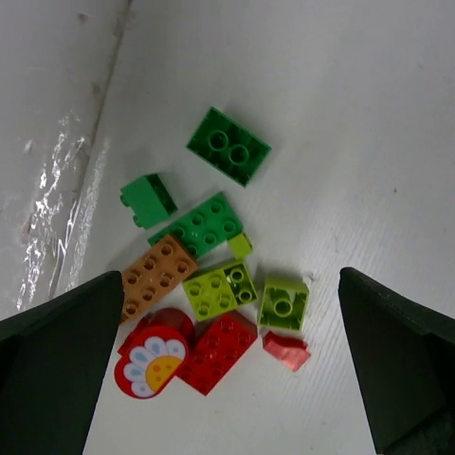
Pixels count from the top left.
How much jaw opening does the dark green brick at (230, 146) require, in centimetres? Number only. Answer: 3.1
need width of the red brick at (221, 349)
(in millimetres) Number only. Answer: 34
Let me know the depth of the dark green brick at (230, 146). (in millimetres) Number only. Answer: 247
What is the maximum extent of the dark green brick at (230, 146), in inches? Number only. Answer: 1.9
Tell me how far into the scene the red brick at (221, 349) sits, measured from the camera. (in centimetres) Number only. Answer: 27.3
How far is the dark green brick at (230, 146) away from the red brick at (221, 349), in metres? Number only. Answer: 0.145
